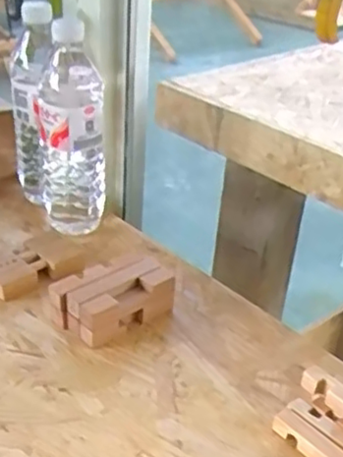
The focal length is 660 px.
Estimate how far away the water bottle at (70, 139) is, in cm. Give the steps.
Opposite edges: (66, 16), (73, 235)
True span ≈ 24.0 cm
Span in the image = √((73 − 66)² + (235 − 16)²) = 219 px
Distance from the camera = focal length × true span ÷ span in the image = 660 × 24.0 ÷ 219 = 72.3 cm
